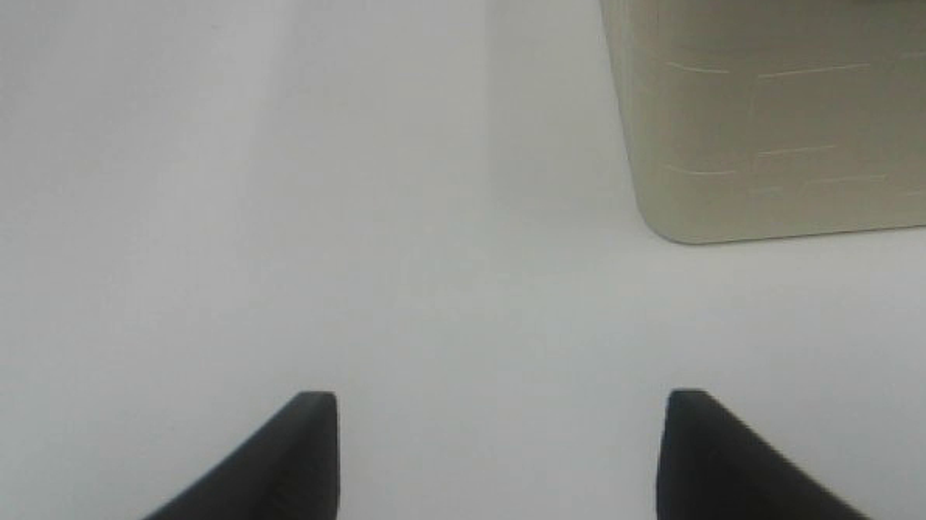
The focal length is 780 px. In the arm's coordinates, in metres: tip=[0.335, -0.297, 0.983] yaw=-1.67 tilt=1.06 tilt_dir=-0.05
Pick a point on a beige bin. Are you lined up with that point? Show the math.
Beige bin: pixel (776, 103)
Going straight down, the gripper lands: below the image
Gap right in the image ≈ 0.108 m
Gap up in the image ≈ 0.195 m
Image right, in the arm's axes = (cos(yaw), sin(yaw)) = (cos(-1.67), sin(-1.67)) = (-0.099, -0.995)
Image up, in the arm's axes = (-sin(yaw), cos(yaw)) = (0.995, -0.099)
Move = gap right · image right + gap up · image up = 0.108 · (-0.099, -0.995) + 0.195 · (0.995, -0.099) = (0.183, -0.127) m
New position = tip + move = (0.335, -0.297) + (0.183, -0.127) = (0.518, -0.424) m
Length of the move = √(0.183² + (-0.127)²) = 0.223 m
Lined up (within 0.02 m)? 0.223 ≥ 0.02, so no
